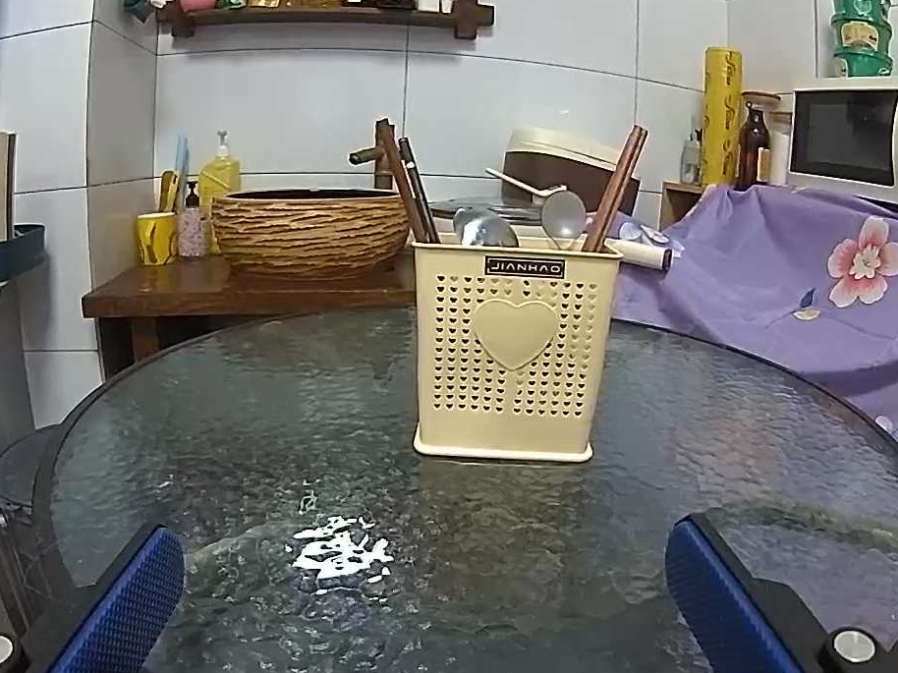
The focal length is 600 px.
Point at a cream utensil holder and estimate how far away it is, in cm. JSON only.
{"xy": [515, 355], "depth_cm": 41.6}
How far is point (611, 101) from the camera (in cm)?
140.0
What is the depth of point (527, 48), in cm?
133.4
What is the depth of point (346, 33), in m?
1.27
